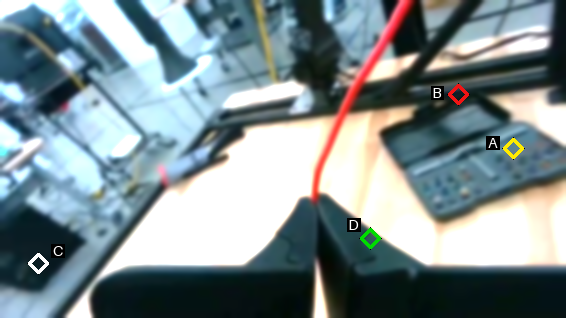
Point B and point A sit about 15.0 centimetres from each other.
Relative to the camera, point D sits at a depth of 7.1 centimetres.
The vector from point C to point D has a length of 286.4 centimetres.
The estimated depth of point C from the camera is 211.5 centimetres.
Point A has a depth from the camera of 33.7 centimetres.
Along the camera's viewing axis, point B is 45.4 centimetres out.
